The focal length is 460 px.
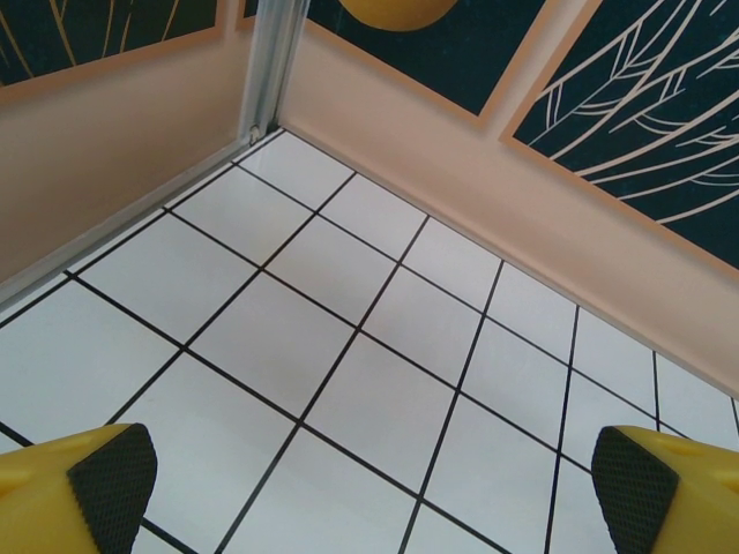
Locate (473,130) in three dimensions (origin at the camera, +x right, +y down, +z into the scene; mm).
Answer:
(115, -161, 492)

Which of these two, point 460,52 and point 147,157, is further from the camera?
point 460,52

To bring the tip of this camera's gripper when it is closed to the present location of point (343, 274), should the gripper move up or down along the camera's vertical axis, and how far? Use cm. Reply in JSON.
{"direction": "up", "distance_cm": 3.9}

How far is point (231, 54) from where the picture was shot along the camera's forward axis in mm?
463

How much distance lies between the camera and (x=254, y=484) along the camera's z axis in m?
0.288

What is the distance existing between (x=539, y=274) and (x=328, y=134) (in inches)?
12.22

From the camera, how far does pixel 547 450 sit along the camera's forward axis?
38.0cm

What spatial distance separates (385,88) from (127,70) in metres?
0.261

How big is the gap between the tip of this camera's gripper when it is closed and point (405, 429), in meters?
0.268

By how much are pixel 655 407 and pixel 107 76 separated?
573 mm

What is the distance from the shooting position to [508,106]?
46.3cm

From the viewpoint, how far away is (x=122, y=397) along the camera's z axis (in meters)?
0.293

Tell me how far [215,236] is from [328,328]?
131 millimetres

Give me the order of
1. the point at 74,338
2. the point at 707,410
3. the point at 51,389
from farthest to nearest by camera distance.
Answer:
the point at 707,410
the point at 74,338
the point at 51,389

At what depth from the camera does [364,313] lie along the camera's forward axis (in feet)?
1.334

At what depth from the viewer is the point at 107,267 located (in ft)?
1.144

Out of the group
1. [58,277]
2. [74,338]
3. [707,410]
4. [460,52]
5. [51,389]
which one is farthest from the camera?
[707,410]

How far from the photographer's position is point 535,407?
1.327 feet

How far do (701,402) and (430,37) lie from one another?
480 mm

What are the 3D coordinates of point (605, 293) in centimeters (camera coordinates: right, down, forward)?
(28.1, 1.7, 53.5)

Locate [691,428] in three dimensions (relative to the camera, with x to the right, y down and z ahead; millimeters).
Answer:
(327, 150, 456)

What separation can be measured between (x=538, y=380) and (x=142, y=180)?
0.409 m

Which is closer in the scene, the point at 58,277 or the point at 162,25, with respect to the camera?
the point at 58,277

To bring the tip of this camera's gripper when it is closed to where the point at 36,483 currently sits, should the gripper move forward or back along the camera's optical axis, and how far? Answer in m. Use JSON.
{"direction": "back", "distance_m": 0.025}

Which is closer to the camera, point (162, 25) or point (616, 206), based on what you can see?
point (162, 25)

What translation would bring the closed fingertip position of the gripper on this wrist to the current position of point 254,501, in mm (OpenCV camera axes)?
(-71, 103, 188)

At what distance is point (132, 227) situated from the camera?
380mm
